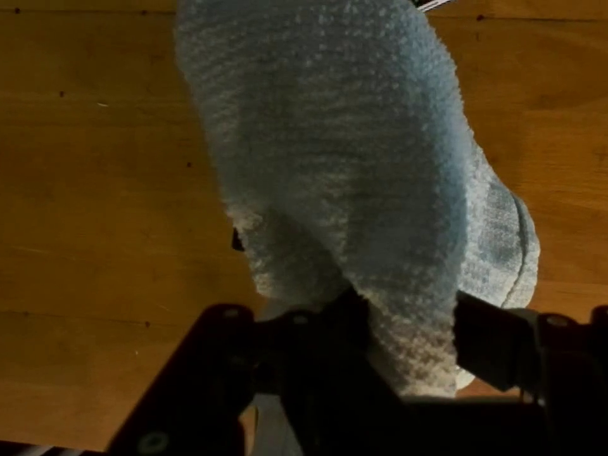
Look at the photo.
(1) Camera-to-cloth at 334,139 range in inches? Number only.
Solution: 5.2
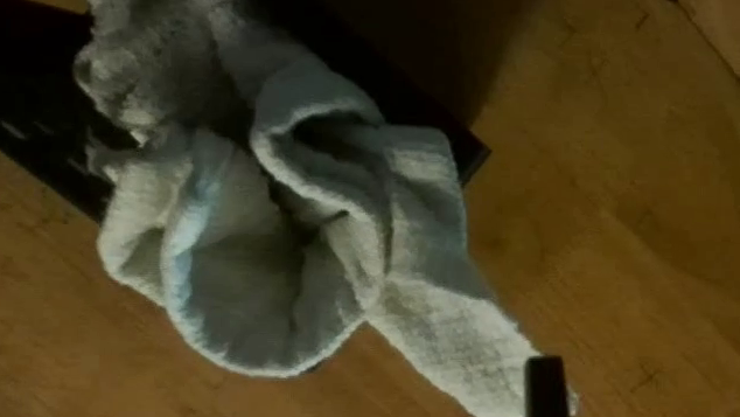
(2) Camera-to-crumpled white cloth at 265,255 range in inches? Number only.
Solution: 9.3
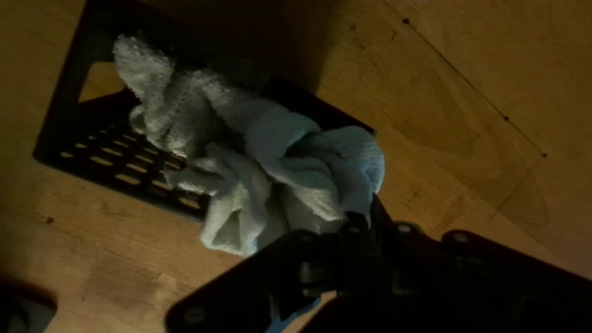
(3) Camera-to-point 5,48 range in inches? Number only.
Solution: 9.4
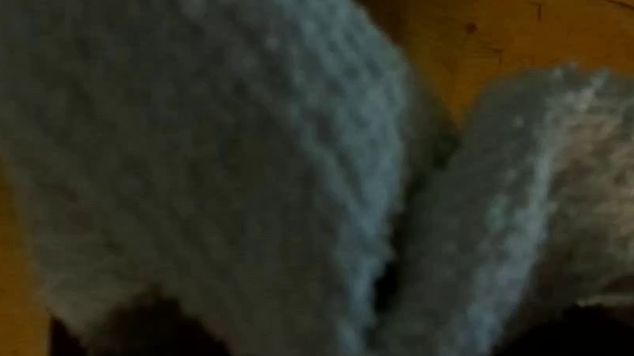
(4) Camera-to-point 490,22 range in inches? Number only.
Solution: 10.6
